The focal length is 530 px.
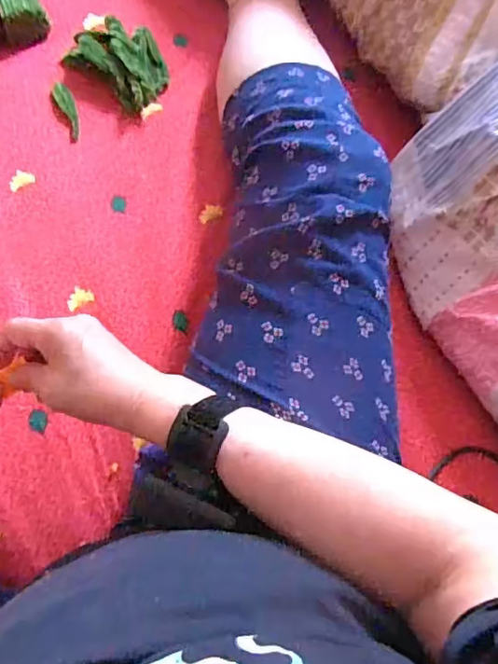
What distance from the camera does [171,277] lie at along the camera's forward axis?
0.529m

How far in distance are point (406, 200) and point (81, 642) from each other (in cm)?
45.8

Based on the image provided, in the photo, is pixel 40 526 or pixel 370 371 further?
pixel 40 526

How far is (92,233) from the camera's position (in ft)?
1.793

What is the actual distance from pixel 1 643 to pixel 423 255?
0.444 meters

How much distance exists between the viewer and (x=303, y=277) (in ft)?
1.347

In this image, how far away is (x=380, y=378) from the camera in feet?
1.378

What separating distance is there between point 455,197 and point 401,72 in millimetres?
159

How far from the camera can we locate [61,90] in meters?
0.597

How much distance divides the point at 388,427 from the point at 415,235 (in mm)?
204

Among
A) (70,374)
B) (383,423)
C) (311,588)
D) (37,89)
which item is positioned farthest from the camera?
(37,89)

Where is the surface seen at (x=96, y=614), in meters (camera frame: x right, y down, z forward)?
(-0.078, 0.145, 0.273)

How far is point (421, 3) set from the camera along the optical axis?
1.741 feet

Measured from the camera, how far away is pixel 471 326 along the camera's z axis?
47.1cm

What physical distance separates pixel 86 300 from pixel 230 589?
332 millimetres

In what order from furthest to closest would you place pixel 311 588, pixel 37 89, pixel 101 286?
pixel 37 89
pixel 101 286
pixel 311 588

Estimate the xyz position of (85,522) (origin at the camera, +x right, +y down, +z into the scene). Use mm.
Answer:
(-144, 168, 468)

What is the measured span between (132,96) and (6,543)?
1.521 ft

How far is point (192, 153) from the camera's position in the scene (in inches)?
22.64

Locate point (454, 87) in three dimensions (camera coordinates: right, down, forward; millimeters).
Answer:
(202, -241, 523)

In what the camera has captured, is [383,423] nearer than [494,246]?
Yes

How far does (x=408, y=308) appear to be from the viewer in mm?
521

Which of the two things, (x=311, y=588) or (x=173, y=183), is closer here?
(x=311, y=588)
